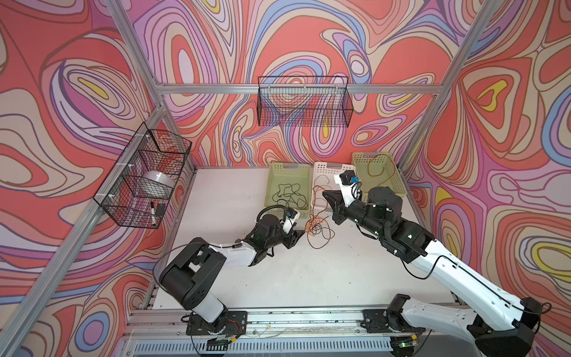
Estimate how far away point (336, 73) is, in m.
0.915
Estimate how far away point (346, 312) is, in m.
0.780
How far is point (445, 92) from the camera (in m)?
0.934
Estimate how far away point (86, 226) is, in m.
0.570
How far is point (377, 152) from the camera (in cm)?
122.5
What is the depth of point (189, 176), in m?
1.245
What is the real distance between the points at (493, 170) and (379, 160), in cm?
56.4
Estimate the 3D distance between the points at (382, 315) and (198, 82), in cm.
114.2
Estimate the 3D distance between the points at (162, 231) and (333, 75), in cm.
101.4
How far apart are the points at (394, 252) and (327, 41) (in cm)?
78.2
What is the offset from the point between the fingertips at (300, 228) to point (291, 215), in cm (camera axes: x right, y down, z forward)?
-3.8, -6.4, -11.6
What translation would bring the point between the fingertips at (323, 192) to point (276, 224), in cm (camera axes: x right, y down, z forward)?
-14.6, 10.6, 4.8
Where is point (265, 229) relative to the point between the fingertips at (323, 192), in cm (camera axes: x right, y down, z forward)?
-18.2, 11.7, 2.5
